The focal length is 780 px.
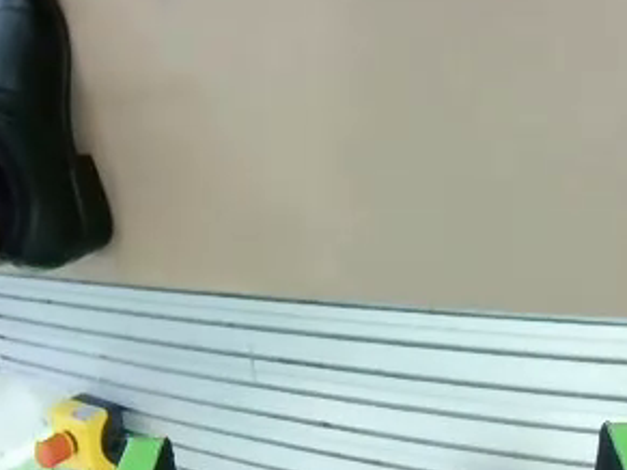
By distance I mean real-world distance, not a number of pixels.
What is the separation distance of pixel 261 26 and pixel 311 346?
1.044ft

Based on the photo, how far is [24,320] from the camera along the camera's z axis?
0.977 meters

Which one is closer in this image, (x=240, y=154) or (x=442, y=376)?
(x=240, y=154)

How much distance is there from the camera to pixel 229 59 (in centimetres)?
52.0

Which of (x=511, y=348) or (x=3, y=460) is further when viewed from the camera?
(x=3, y=460)

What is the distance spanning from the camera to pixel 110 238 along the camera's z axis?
626mm

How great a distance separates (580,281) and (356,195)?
14.9 cm

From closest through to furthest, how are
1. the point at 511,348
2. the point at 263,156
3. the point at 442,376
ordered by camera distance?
1. the point at 263,156
2. the point at 511,348
3. the point at 442,376

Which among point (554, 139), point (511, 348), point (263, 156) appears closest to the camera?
point (554, 139)

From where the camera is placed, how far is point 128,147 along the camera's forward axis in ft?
1.950

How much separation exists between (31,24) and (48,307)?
1.481 ft

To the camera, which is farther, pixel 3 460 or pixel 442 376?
pixel 3 460

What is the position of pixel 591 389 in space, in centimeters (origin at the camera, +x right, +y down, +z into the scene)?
(21.0, 11.9, 56.6)

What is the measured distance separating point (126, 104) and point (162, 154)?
0.173 feet

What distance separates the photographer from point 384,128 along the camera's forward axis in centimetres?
46.5

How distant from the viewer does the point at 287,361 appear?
2.404 feet

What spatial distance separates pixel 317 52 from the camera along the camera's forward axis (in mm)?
481

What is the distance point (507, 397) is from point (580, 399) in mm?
62

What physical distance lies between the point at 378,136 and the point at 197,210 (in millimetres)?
162

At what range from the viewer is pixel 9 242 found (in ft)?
1.842

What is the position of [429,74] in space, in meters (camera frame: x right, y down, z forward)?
(0.066, -0.092, 0.441)

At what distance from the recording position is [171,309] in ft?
2.655

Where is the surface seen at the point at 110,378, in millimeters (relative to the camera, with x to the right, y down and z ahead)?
(-239, 168, 894)
